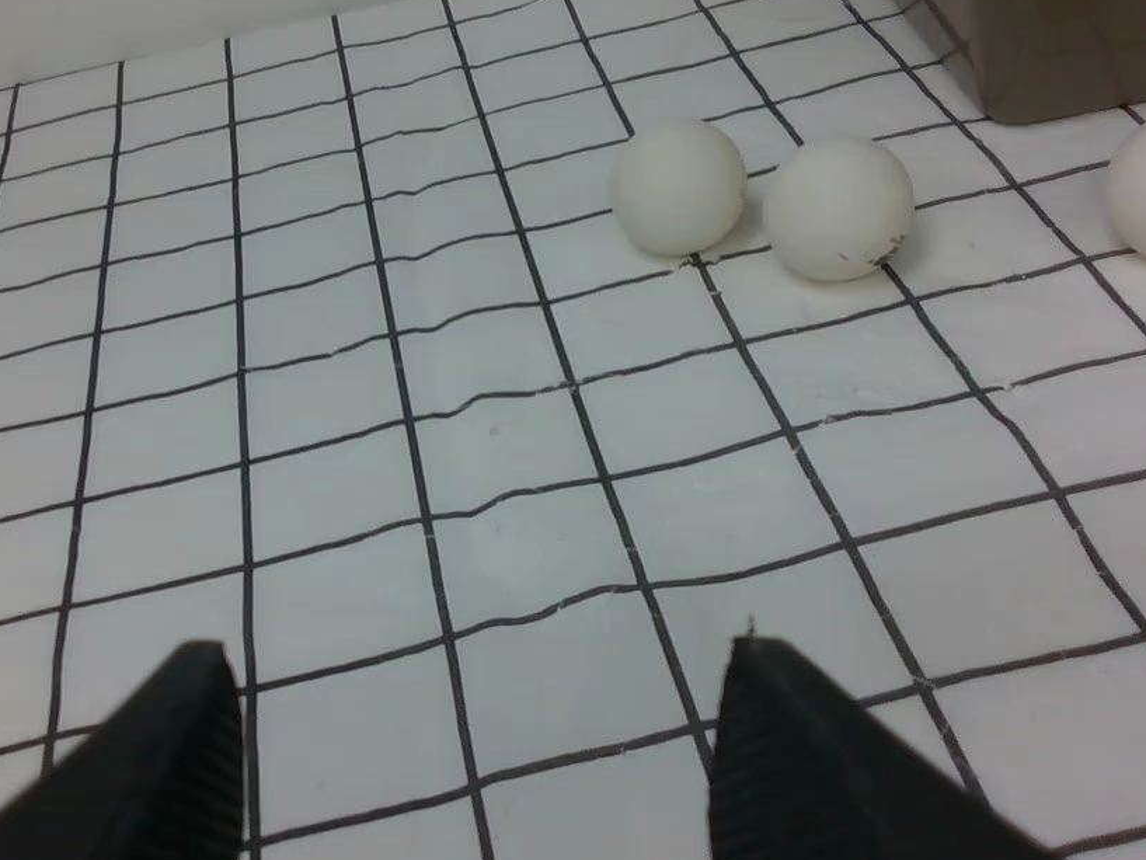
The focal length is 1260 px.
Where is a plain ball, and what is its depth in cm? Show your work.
Location: (678, 170)
Edge pixels: (615, 212), (743, 164)
Size in the image = sqrt((743 - 615)^2 + (212 - 164)^2) = 137 px
True size: about 4.0 cm
Distance from the camera = focal length * true size / size in the image = 1260 * 4.0 / 137 = 36.8 cm
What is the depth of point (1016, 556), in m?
0.287
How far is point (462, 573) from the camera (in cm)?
31.3
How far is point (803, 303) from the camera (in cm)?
36.4
